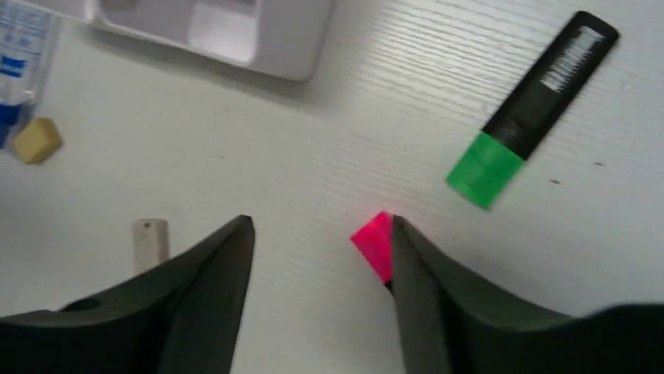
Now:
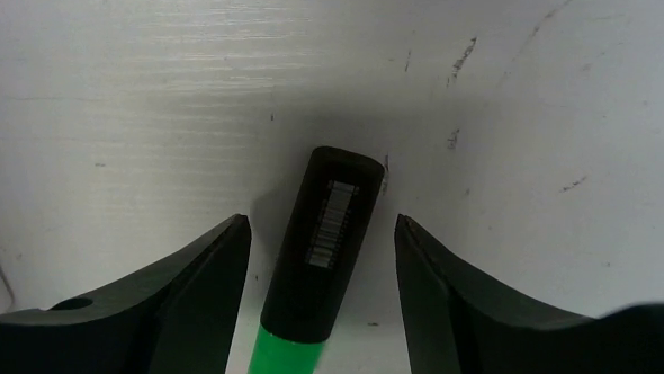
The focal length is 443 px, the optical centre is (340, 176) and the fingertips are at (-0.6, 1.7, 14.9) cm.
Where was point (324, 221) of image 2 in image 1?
[567, 53]
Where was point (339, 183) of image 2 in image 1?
[589, 29]
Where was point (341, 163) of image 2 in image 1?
[594, 18]
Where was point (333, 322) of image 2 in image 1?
[535, 149]
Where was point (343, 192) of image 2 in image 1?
[590, 36]
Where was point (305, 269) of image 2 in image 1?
[537, 88]
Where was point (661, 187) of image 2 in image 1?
out of view
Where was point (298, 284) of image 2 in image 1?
[528, 99]
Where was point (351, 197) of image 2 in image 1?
[594, 42]
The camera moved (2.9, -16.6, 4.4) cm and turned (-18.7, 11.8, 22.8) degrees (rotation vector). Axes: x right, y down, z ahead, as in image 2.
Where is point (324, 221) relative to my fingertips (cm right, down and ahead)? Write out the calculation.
In image 1: (567, 53)
Lens distortion: small
Corrected for the turn = (567, 53) rotated by (18.7, -11.8, -22.8) degrees = (393, -180)
Parallax in y = -180 − 221 = -401 px
Pixels from centre = -180 − 176 = -356 px
Depth = (focal length × move down − pixels from centre × move ahead) / parallax = (443 × (-16.6) − (-356) × 4.4) / (-401) = (-7353.8 − (-1566.4)) / (-401) = -5787.4 / (-401) = 14.4 cm
Right of the camera = (x − centre x) × depth / focal length = (324 − 340) × 14.4 / 443 = -0.5 cm
Down from the camera = (y − centre y) × depth / focal length = (221 − 176) × 14.4 / 443 = 1.5 cm
From the fingertips = (right, down, depth) − fingertips = (-0.5, 1.5, 14.4) − (-0.6, 1.7, 14.9) = (0.1, -0.2, -0.5) cm
Between the fingers? yes
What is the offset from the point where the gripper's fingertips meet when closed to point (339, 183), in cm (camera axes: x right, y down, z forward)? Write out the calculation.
In image 1: (589, 29)
Lens distortion: small
Corrected for the turn = (589, 29) rotated by (18.7, -11.8, -22.8) degrees = (407, -219)
Parallax in y = -219 − 183 = -402 px
Pixels from centre = -219 − 176 = -395 px
Depth = (focal length × move down − pixels from centre × move ahead) / parallax = (443 × (-16.6) − (-395) × 4.4) / (-402) = (-7353.8 − (-1738)) / (-402) = -5615.8 / (-402) = 14.0 cm
Right of the camera = (x − centre x) × depth / focal length = (339 − 340) × 14.0 / 443 = 0.0 cm
Down from the camera = (y − centre y) × depth / focal length = (183 − 176) × 14.0 / 443 = 0.2 cm
From the fingertips = (right, down, depth) − fingertips = (0.0, 0.2, 14.0) − (-0.6, 1.7, 14.9) = (0.6, -1.5, -0.9) cm
Between the fingers? maybe
